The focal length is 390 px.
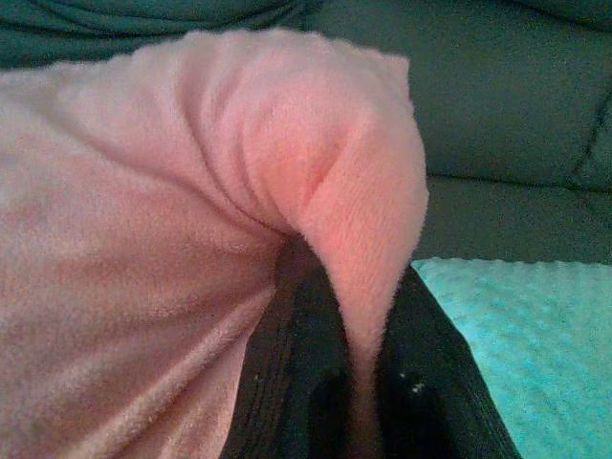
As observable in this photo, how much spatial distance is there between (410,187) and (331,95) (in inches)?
1.01

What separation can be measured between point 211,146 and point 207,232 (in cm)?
2.2

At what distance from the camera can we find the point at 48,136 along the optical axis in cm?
10.4

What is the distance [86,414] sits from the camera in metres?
0.07

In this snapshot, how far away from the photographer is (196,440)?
0.263 feet

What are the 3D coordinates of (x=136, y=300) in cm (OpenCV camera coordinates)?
(-3.8, 1.7, 8.6)

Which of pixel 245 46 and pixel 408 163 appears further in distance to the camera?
pixel 245 46

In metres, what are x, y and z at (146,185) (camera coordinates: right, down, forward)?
(-0.039, -0.010, 0.095)

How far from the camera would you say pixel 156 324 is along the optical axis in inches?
3.43

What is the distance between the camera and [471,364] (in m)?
0.06

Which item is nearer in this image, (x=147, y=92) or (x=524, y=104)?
(x=147, y=92)

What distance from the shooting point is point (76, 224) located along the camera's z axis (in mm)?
87

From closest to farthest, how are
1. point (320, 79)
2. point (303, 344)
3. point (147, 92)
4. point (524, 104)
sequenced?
point (303, 344), point (320, 79), point (147, 92), point (524, 104)

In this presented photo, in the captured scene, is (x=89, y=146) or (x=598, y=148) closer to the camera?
(x=89, y=146)

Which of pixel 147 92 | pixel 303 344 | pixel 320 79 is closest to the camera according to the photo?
pixel 303 344

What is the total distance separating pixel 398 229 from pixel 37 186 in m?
0.09

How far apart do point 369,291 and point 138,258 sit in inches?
2.16

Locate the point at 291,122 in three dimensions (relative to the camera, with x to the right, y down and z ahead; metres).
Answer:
(-0.003, -0.022, 0.081)

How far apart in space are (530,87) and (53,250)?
626 mm

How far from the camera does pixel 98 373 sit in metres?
0.08

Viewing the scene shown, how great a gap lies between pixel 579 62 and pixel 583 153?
6.27 inches

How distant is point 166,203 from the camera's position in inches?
3.69

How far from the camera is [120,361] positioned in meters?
0.08
